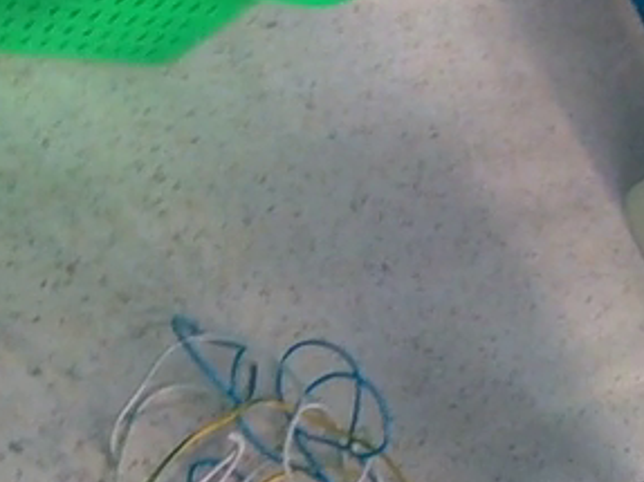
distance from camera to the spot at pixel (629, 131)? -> Around 0.60 m.
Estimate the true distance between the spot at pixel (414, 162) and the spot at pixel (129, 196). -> Around 0.17 m.
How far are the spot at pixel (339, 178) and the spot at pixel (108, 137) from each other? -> Around 0.11 m.
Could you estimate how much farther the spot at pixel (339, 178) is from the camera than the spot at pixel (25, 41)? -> Around 0.10 m.
